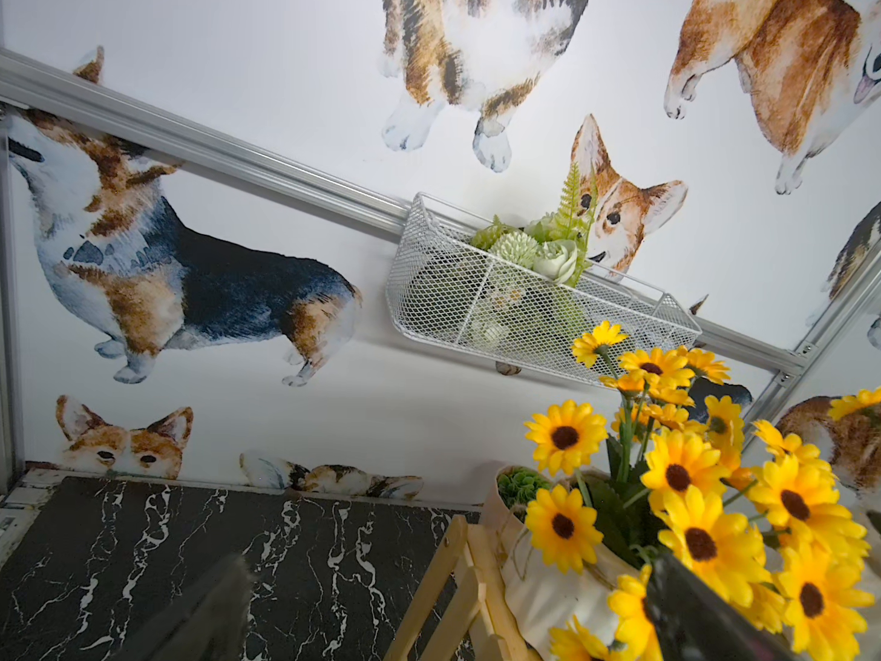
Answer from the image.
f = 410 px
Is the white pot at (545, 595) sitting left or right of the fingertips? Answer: It's right for the white pot at (545, 595).
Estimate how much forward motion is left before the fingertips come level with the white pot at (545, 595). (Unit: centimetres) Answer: I'd say 8cm.
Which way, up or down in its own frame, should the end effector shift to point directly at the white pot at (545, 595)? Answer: Go down.
